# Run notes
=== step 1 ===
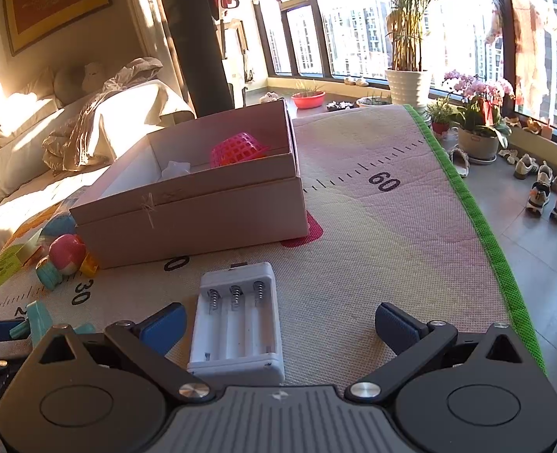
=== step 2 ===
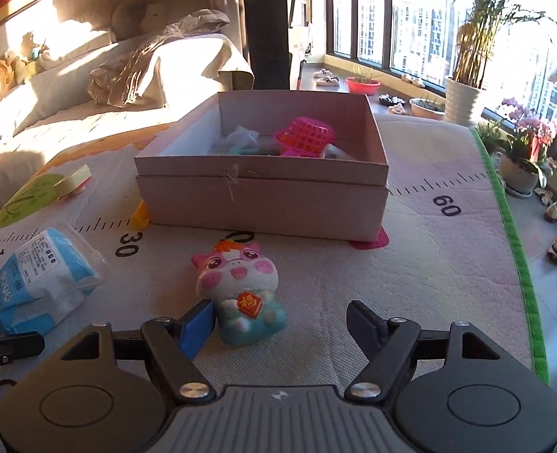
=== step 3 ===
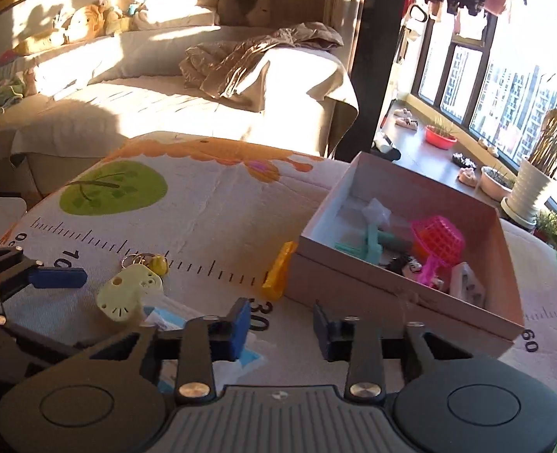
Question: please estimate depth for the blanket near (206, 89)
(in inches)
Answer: 35.8 inches

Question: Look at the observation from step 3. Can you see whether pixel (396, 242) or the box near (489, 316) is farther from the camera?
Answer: pixel (396, 242)

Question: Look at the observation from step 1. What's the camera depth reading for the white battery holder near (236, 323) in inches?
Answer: 6.1 inches

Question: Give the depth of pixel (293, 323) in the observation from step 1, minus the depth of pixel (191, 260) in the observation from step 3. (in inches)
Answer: -4.1 inches

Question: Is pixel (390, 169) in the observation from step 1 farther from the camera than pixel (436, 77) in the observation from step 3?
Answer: no

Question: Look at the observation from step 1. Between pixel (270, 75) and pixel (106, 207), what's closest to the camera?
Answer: pixel (106, 207)

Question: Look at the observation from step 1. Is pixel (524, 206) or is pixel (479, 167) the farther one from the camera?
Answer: pixel (479, 167)

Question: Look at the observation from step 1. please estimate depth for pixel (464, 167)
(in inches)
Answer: 49.4 inches

